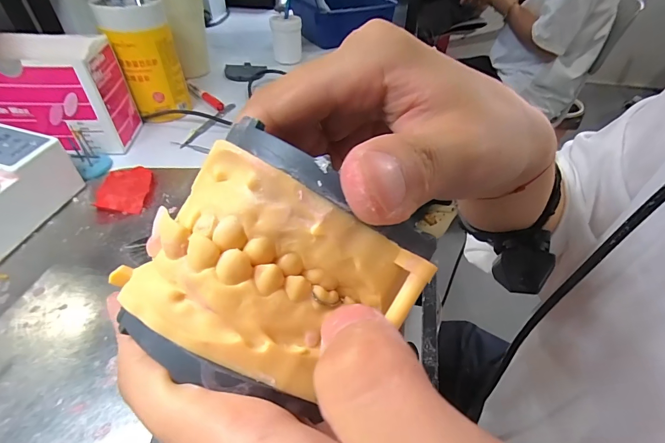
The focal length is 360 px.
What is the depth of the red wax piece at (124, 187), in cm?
39.2
